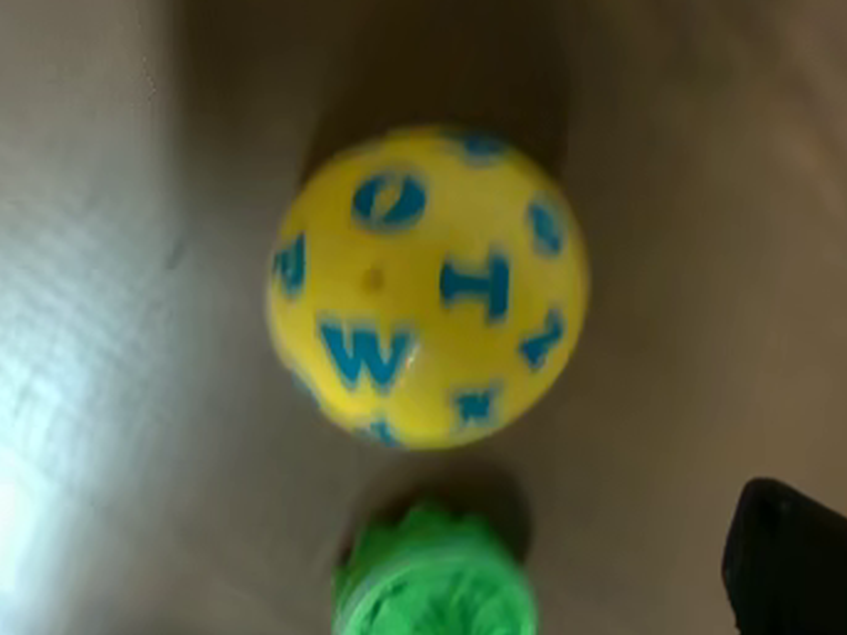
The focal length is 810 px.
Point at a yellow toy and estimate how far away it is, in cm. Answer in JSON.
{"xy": [425, 290], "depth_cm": 14.9}
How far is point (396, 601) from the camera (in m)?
0.196
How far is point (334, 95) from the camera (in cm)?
19.3
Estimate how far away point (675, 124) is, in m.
0.207
